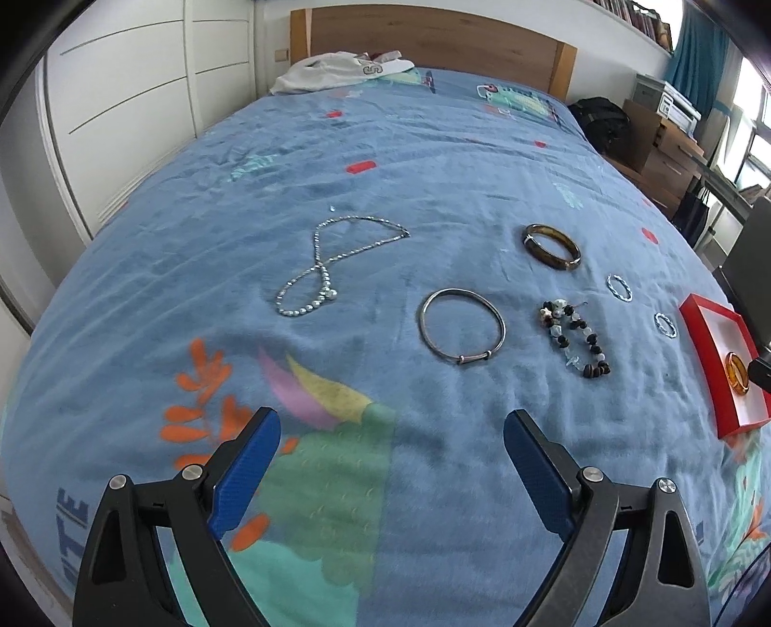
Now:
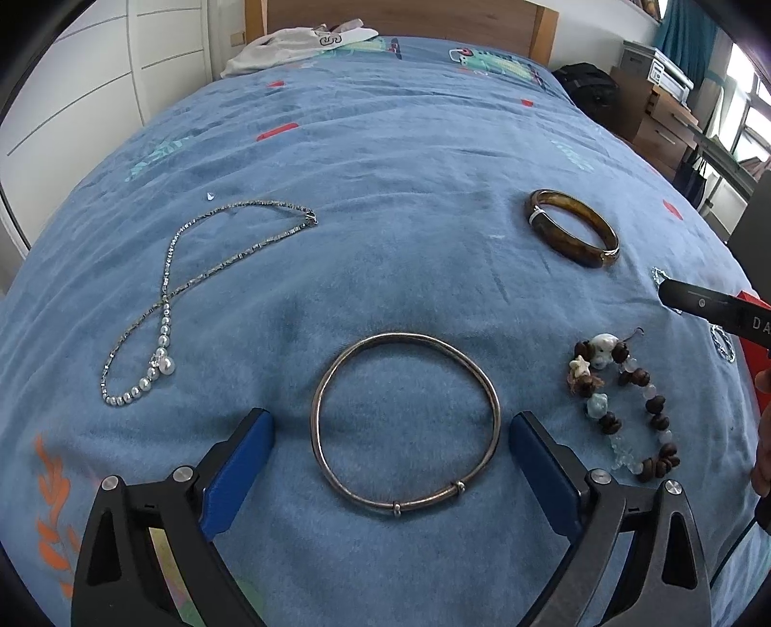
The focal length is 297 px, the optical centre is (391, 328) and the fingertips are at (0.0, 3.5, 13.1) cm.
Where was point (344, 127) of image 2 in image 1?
[409, 170]
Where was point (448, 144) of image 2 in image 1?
[479, 189]
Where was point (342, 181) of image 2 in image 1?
[417, 211]
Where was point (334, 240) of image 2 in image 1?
[421, 245]
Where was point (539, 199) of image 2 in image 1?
[532, 230]
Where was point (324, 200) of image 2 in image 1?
[410, 222]
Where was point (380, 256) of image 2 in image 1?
[446, 255]
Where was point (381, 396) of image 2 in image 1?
[450, 314]
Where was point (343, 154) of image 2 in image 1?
[413, 192]
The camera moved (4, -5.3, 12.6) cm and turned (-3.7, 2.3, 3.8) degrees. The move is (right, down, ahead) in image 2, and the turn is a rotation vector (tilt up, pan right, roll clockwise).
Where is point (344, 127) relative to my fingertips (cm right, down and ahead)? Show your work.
In image 1: (409, 170)
Lens distortion: too large to triangulate
Estimated depth ≈ 23.6 cm
Right of the camera ≈ -4.5 cm
Down from the camera ≈ -19.3 cm
From the fingertips = (right, down, depth) - fingertips = (-4.5, -19.3, 23.6) - (0.0, 3.5, 13.1) = (-4.5, -22.8, 10.5) cm
Between the fingers? no
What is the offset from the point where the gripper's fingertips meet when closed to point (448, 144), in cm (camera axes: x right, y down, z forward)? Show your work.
In image 1: (479, 189)
Lens distortion: too large to triangulate
Estimated depth ≈ 22.4 cm
Right of the camera ≈ 5.1 cm
Down from the camera ≈ -16.4 cm
From the fingertips = (right, down, depth) - fingertips = (5.1, -16.4, 22.4) - (0.0, 3.5, 13.1) = (5.1, -19.9, 9.3) cm
Between the fingers? no
